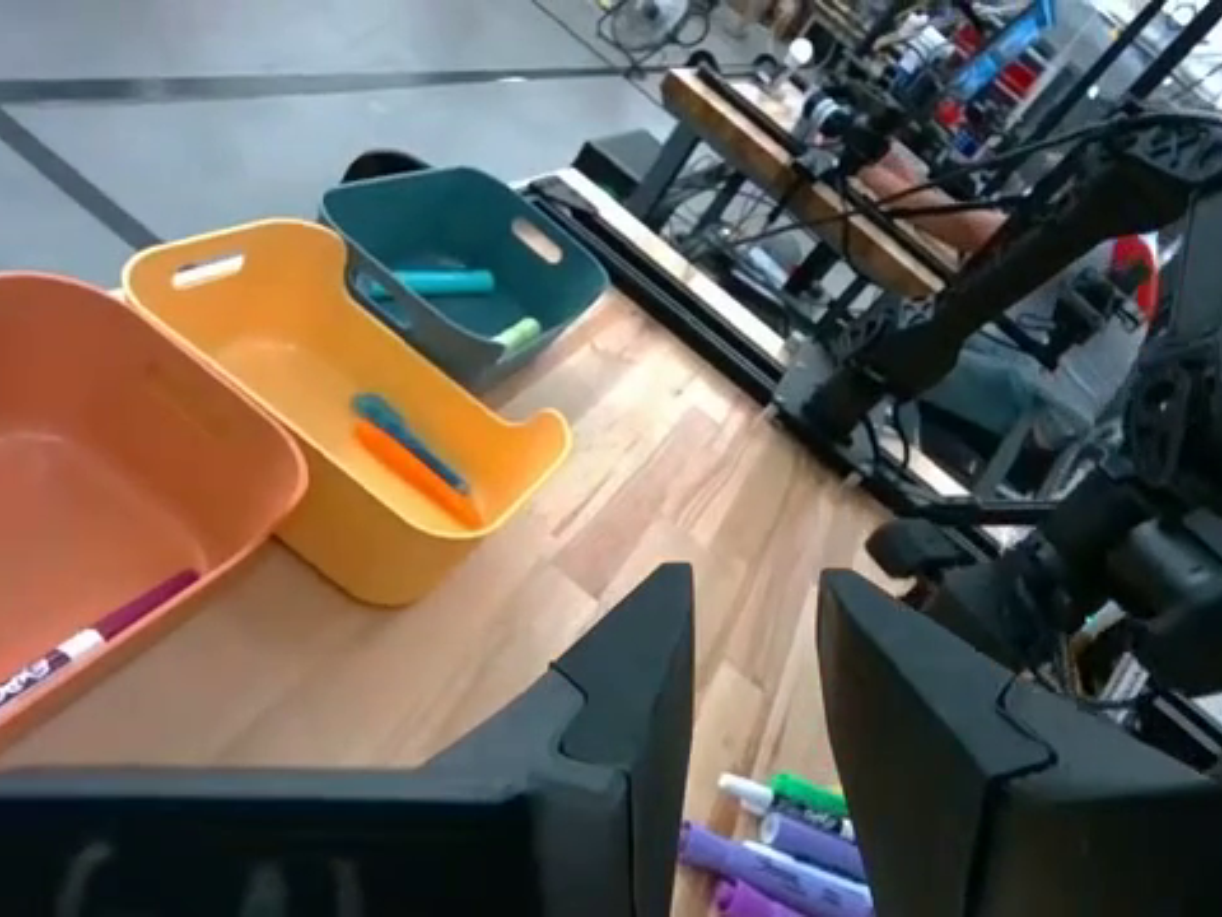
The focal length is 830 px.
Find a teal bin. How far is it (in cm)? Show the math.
Location: (439, 217)
Edges: (358, 181), (550, 341)
Size in pixels = √((550 - 358)² + (341 - 181)²) = 250 px
Actual size ≈ 18.3 cm
Depth = focal length × actual size / size in pixels = 830 × 18.3 / 250 = 60.8 cm
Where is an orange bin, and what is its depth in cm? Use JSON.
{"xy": [87, 472], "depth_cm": 36.5}
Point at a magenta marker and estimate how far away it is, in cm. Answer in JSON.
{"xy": [716, 852], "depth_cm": 41.6}
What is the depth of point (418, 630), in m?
0.42
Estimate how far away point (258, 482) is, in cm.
35.1
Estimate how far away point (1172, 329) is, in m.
0.47
